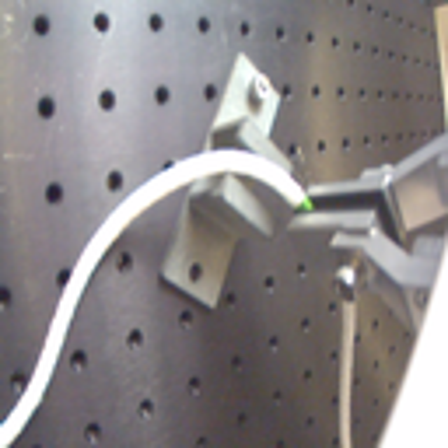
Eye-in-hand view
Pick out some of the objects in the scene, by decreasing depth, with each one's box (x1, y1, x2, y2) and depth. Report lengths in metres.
1. metal screw: [248, 74, 273, 105], 0.175 m
2. gray plastic bracket: [161, 56, 290, 308], 0.148 m

